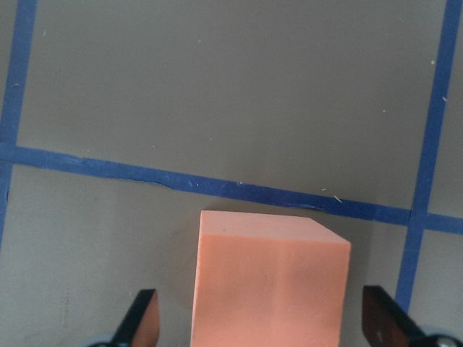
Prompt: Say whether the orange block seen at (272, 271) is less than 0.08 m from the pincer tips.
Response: yes

